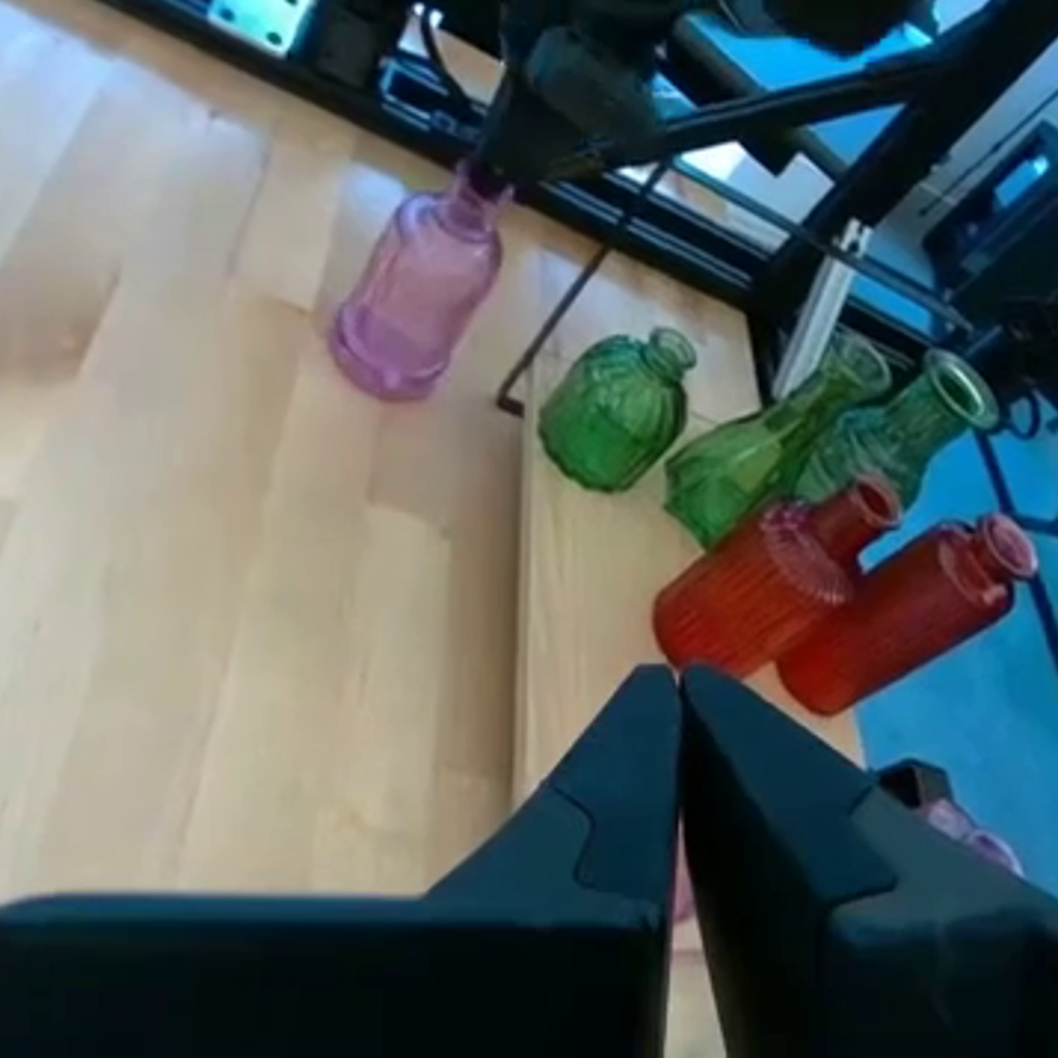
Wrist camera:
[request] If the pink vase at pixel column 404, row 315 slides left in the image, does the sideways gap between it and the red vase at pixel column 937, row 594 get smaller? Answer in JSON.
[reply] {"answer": "no"}
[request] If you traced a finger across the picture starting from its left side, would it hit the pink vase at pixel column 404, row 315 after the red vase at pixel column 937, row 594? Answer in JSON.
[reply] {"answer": "no"}
